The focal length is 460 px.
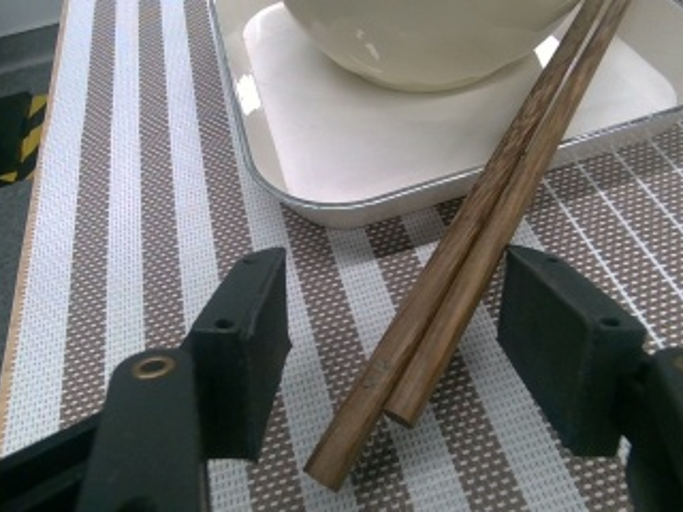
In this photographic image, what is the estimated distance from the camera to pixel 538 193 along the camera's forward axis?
13.9 cm

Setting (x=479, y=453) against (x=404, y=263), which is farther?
(x=404, y=263)

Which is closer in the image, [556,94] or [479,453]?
[479,453]

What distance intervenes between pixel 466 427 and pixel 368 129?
10.1 centimetres

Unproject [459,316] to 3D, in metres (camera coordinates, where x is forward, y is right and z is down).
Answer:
(0.087, 0.022, 0.011)

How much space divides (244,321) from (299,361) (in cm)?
4.8

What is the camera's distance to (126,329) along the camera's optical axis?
0.427 ft

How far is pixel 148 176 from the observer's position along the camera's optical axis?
0.535ft

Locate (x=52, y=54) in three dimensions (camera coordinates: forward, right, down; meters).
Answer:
(1.356, -0.845, -0.590)

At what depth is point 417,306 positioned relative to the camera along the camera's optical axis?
0.291ft

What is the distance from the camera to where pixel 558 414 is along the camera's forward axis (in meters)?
0.075

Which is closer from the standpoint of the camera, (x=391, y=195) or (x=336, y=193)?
(x=391, y=195)

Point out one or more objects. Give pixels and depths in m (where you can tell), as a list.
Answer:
- chopsticks (472, 246): 0.096 m
- tray (323, 197)

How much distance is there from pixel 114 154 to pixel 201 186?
0.137 ft

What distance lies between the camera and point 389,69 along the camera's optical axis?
0.146 meters

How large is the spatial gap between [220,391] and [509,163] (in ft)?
0.258

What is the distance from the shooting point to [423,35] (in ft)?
0.418

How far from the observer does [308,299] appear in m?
0.128
